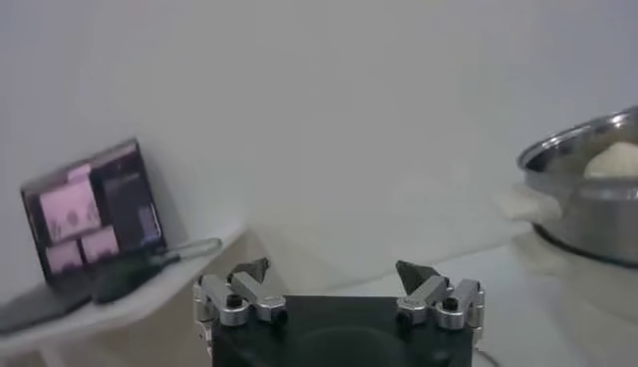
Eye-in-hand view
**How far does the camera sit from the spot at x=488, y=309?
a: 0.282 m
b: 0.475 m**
b

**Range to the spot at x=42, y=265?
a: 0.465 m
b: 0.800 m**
b

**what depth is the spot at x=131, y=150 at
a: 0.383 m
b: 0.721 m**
b

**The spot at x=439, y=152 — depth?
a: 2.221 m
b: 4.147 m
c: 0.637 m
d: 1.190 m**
c

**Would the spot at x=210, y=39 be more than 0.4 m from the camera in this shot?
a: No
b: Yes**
b

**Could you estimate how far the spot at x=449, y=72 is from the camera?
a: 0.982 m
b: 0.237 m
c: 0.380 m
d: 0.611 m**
d

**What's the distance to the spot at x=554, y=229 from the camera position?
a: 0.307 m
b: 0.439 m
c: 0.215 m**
a

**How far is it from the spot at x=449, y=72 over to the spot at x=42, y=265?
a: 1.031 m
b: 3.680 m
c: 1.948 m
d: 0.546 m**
a

